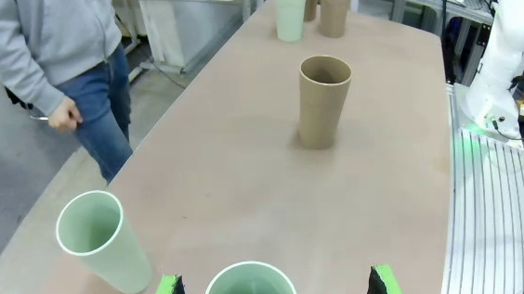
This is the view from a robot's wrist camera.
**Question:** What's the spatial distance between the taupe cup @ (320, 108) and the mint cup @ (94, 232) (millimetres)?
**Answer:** 391

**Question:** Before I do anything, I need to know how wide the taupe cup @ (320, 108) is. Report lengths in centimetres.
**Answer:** 7.2

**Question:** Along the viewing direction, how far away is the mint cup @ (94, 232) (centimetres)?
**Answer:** 41.7

